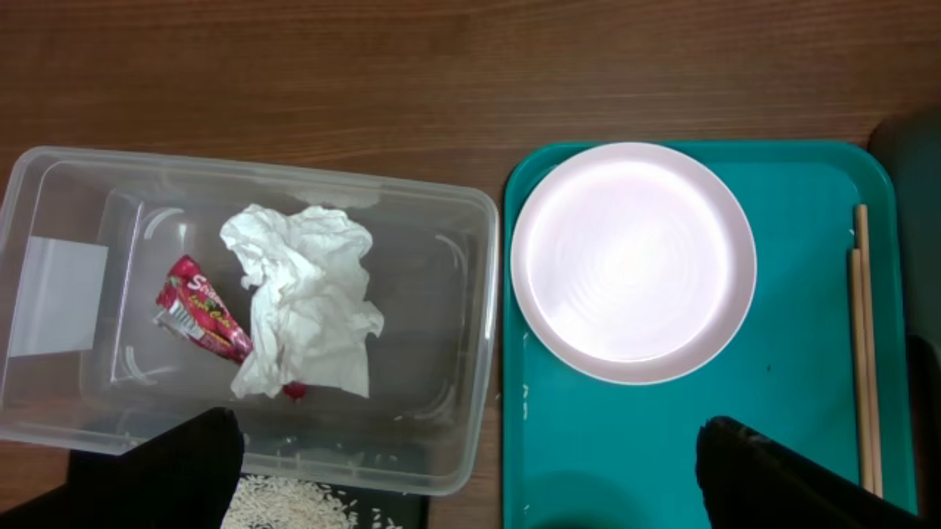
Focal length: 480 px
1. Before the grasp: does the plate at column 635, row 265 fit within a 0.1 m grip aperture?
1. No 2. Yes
1
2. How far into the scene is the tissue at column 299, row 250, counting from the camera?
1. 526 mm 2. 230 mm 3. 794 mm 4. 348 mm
4
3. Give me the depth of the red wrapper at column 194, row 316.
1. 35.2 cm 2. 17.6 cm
1
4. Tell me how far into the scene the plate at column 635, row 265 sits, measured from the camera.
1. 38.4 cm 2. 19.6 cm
1
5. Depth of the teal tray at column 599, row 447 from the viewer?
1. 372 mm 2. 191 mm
1
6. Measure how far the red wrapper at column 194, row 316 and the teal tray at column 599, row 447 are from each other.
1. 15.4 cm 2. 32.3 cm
2
